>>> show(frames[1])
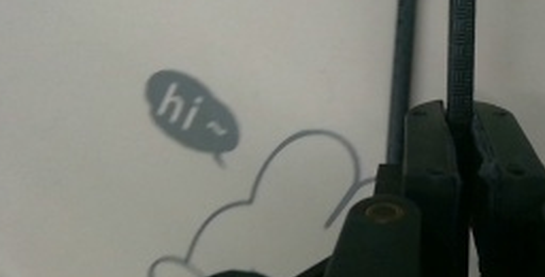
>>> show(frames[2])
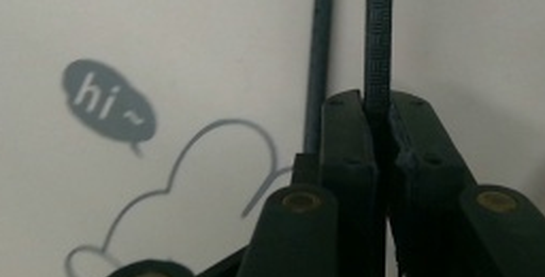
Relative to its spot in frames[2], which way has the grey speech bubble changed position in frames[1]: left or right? right
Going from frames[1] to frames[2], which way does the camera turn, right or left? right
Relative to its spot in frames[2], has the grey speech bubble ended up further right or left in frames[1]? right
